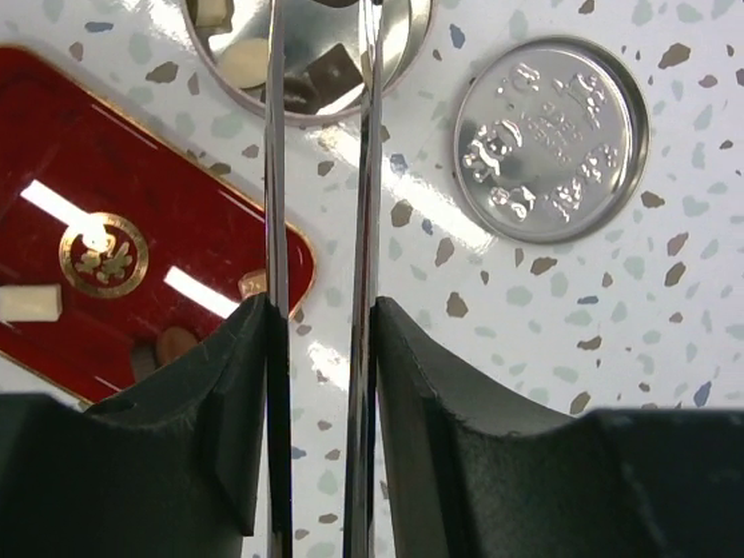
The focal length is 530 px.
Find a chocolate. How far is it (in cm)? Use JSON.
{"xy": [243, 58], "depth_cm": 30.2}
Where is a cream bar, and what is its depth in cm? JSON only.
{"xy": [27, 302], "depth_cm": 31.7}
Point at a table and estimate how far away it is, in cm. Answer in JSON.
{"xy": [637, 359], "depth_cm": 39.5}
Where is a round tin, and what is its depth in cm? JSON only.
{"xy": [422, 11], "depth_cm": 31.4}
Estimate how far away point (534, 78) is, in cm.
34.8
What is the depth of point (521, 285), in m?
0.37
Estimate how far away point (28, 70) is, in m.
0.31
